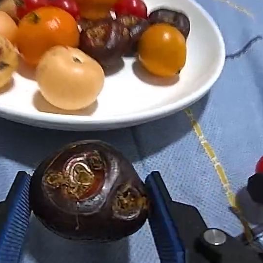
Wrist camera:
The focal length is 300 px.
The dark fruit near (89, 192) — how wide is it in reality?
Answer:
Roughly 4.0 cm
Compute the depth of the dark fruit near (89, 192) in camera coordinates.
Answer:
Roughly 10.4 cm
